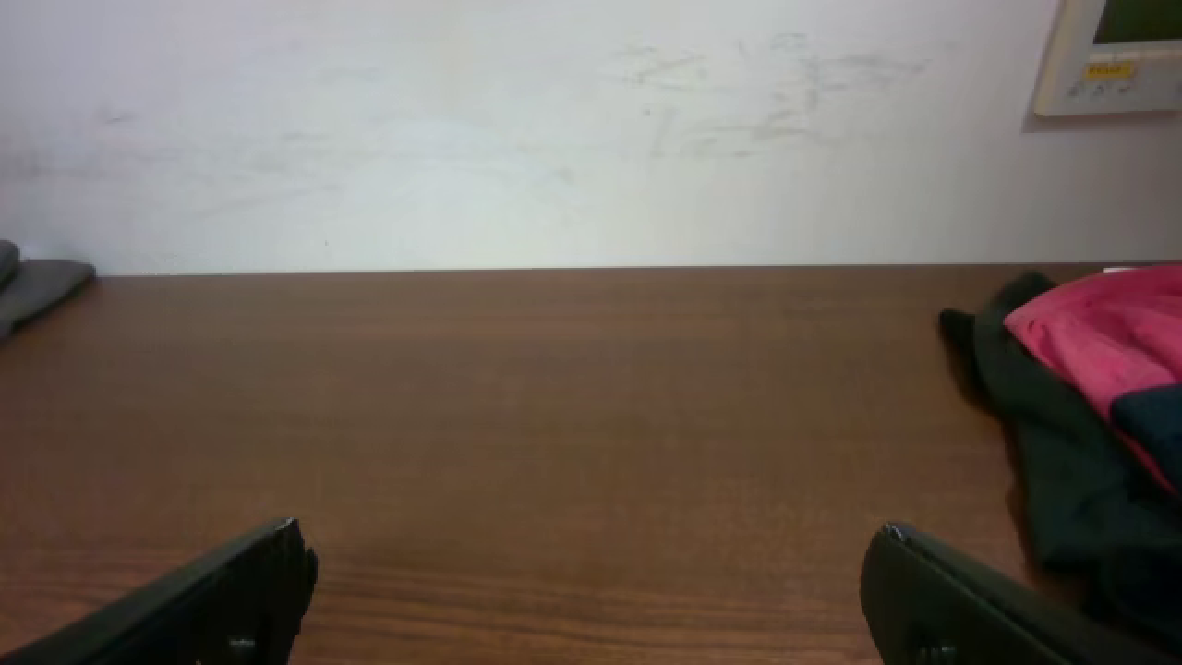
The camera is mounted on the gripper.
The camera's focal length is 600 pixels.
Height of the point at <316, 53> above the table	9 inches.
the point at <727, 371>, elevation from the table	0 inches.
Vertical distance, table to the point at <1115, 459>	1 inch.
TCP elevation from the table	7 inches.
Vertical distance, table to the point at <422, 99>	7 inches.
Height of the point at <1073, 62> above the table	7 inches.
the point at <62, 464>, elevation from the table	0 inches.
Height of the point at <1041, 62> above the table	7 inches.
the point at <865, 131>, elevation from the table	5 inches.
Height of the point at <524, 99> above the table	7 inches.
